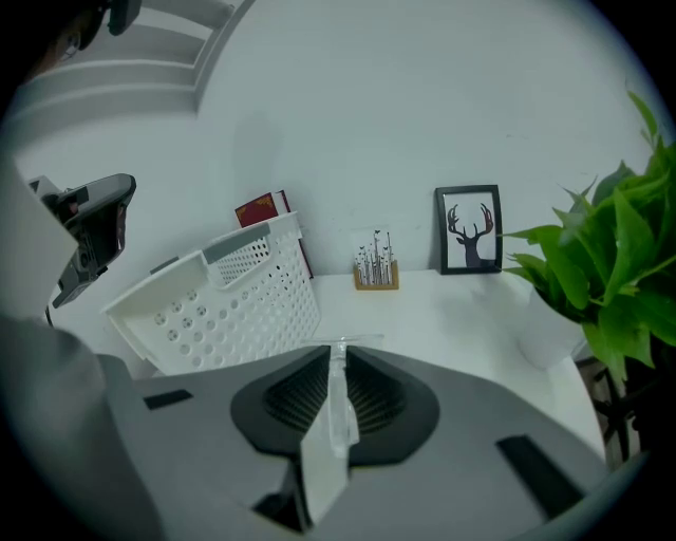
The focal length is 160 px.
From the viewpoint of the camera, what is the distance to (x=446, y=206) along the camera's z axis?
1.022 feet

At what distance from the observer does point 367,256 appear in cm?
36.1

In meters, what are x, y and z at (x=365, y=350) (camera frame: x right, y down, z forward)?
(0.016, 0.054, 0.096)

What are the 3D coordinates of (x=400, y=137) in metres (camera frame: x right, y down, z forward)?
(0.135, -0.294, 0.293)

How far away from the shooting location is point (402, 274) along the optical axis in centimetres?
40.5

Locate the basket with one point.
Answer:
(227, 301)

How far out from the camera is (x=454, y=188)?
0.967 ft

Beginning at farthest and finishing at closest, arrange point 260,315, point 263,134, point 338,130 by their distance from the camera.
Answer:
point 263,134
point 338,130
point 260,315

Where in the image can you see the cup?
(335, 400)

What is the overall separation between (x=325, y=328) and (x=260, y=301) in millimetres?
166

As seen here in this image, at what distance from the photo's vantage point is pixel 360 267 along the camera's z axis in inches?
14.76

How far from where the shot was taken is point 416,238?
38.5cm

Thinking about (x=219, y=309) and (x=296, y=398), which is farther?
(x=219, y=309)

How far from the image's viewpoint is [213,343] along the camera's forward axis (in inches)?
4.48

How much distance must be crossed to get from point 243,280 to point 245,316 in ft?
0.127

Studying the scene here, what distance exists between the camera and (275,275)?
7.85 inches

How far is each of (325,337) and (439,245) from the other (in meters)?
0.349

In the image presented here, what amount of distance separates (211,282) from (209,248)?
3.0cm

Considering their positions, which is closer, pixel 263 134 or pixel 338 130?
pixel 338 130
